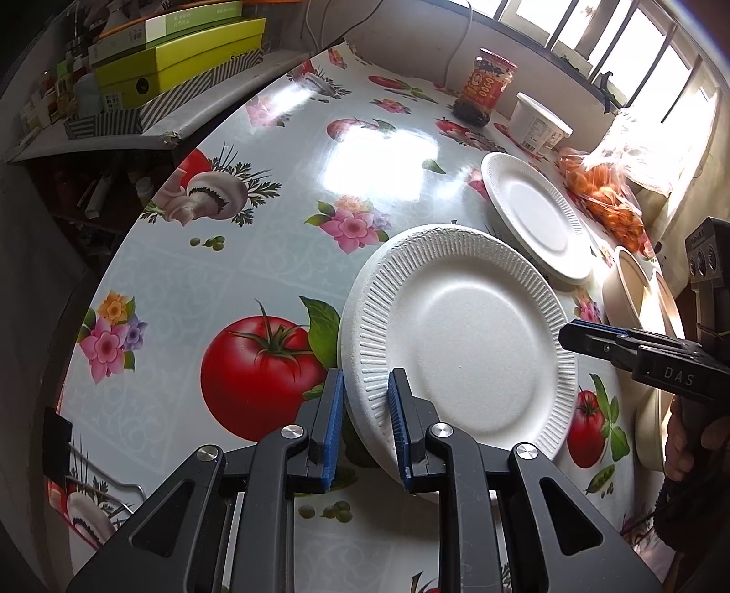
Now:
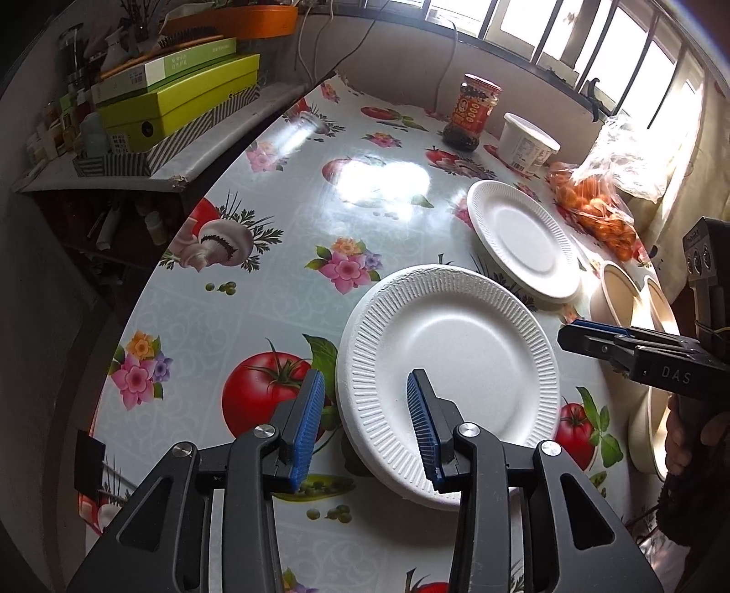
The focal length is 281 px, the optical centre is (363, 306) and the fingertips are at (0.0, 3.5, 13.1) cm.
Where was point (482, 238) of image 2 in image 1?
[498, 208]
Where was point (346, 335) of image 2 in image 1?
[353, 298]
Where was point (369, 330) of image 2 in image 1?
[380, 293]
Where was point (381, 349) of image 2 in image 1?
[393, 316]
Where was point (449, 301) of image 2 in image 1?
[467, 267]
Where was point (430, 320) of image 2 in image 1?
[447, 287]
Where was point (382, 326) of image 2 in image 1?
[394, 289]
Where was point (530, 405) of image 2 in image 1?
[548, 391]
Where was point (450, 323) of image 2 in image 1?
[468, 292]
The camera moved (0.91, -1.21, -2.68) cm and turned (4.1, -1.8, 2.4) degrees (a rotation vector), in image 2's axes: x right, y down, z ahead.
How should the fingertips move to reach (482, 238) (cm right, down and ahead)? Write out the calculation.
In image 1: (498, 208)
Lens distortion: too large to triangulate
Depth ~ 25.0 cm
Right of the camera ~ 11.7 cm
Down from the camera ~ -6.6 cm
Offset = (right, down, depth) - fingertips = (11.7, -6.6, 25.0) - (0.0, 3.5, 13.1) = (11.7, -10.1, 11.9) cm
Between the fingers? no
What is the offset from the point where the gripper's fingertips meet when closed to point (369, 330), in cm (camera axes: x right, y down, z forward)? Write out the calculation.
In image 1: (380, 293)
Lens distortion: small
Corrected for the turn = (380, 293) rotated by (-4.1, 1.8, -2.4) degrees = (389, 312)
Disparity in x = 389 - 369 = 20 px
Pixels from centre = 389 - 363 = 26 px
Depth = (focal length * move right - pixels from centre * move ahead) / disparity = (281 * 0.91 - 26 * (-2.68)) / 20 = (255.71 - (-69.68)) / 20 = 325.39 / 20 = 16.3 cm
Right of the camera = (x - centre x) * depth / focal length = (369 - 363) * 16.3 / 281 = 0.3 cm
Down from the camera = (y - centre y) * depth / focal length = (330 - 306) * 16.3 / 281 = 1.4 cm
Offset = (right, down, depth) - fingertips = (0.3, 1.4, 16.3) - (0.0, 3.5, 13.1) = (0.3, -2.1, 3.2) cm
Between the fingers? no
